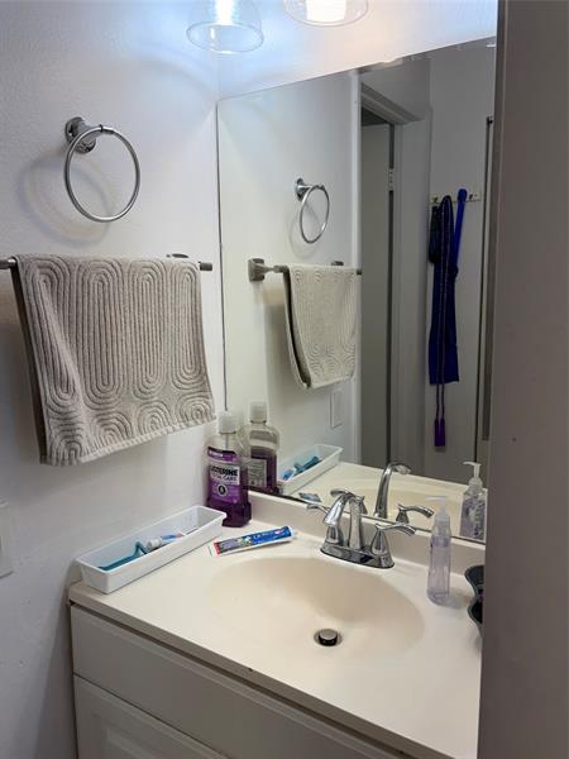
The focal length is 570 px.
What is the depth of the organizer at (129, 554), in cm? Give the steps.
Opposite edges: (82, 582), (225, 514)
Real span ≈ 32.5 cm
Apparent span = √((225 - 82)² + (582 - 514)²) = 158 px
Distance = focal length · real span / apparent span = 570 · 32.5 / 158 = 117.2 cm
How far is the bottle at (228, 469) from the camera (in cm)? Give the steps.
Opposite edges: (223, 413), (231, 527)
Real span ≈ 26.7 cm
Apparent span = √((231 - 223)² + (527 - 413)²) = 114 px
Distance = focal length · real span / apparent span = 570 · 26.7 / 114 = 133.5 cm
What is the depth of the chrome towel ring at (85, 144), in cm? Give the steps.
Opposite edges: (102, 124), (102, 223)
Real span ≈ 17.6 cm
Apparent span = 223 - 124 = 99 px
Distance = focal length · real span / apparent span = 570 · 17.6 / 99 = 101.3 cm
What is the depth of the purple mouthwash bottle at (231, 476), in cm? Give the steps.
Opposite edges: (222, 413), (230, 527)
Real span ≈ 26.6 cm
Apparent span = √((230 - 222)² + (527 - 413)²) = 114 px
Distance = focal length · real span / apparent span = 570 · 26.6 / 114 = 133.0 cm
